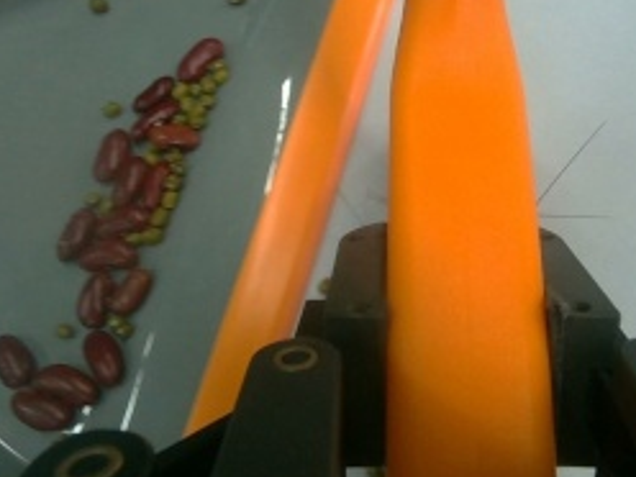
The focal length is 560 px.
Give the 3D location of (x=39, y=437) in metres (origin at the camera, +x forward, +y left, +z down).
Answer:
(0.155, 0.071, 0.051)

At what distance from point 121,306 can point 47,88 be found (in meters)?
0.079

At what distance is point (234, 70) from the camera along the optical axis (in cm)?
17.8

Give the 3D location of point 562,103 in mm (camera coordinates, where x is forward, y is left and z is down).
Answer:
(153, -71, -39)

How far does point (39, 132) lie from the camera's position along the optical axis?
18.4cm

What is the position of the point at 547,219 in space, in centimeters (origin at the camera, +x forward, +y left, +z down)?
(14.4, -6.2, -0.5)

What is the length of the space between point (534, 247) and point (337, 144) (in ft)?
0.266

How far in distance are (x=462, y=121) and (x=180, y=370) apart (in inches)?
4.05

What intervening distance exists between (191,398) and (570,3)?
0.522ft

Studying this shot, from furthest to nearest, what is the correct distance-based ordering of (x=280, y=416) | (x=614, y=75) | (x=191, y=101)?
(x=191, y=101) → (x=614, y=75) → (x=280, y=416)

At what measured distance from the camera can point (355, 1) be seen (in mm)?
161

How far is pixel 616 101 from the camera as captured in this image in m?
0.150

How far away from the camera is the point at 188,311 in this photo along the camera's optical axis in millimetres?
157

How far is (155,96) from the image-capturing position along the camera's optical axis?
17.8 cm

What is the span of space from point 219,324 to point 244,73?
0.255 ft

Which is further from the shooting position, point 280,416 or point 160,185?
point 160,185

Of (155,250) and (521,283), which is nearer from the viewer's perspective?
(521,283)

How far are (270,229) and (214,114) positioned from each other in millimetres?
49

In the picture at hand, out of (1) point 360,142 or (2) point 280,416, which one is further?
(1) point 360,142

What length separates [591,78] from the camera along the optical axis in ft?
0.505

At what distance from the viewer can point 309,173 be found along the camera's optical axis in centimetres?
14.9

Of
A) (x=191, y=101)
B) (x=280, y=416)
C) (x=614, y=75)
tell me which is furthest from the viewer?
(x=191, y=101)

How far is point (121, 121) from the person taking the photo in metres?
0.180
